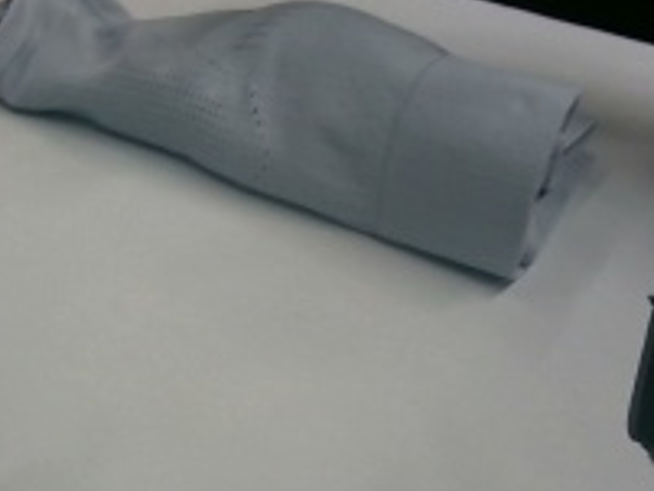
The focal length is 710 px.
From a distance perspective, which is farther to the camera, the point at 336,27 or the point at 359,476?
the point at 336,27

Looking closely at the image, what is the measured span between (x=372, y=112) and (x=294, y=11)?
0.07m

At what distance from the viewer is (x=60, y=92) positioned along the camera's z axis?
322 mm

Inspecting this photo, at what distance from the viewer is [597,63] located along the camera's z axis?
0.50 meters

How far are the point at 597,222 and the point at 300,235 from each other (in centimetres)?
13.5

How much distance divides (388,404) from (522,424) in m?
0.04

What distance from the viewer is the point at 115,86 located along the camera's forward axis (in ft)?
1.02

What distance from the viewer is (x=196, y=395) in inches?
8.14

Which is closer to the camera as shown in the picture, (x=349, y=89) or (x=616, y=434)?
(x=616, y=434)

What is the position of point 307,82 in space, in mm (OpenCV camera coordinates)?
(-9, -65, 288)

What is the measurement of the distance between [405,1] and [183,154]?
0.33m

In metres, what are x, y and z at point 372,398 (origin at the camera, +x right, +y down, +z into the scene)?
(0.013, 0.047, 0.218)

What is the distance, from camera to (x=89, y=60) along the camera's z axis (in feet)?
1.04

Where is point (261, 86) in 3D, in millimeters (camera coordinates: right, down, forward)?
(-28, -65, 292)

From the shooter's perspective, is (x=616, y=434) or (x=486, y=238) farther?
(x=486, y=238)

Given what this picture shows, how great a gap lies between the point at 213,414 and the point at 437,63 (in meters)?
0.17

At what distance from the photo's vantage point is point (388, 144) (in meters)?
0.28

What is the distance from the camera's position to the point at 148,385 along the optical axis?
20.7 cm

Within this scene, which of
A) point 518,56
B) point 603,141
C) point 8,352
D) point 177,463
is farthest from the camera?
point 518,56

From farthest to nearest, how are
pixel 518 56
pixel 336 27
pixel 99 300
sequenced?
pixel 518 56, pixel 336 27, pixel 99 300

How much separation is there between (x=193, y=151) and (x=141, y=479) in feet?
0.53

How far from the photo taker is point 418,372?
0.23 metres

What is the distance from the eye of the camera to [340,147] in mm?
280
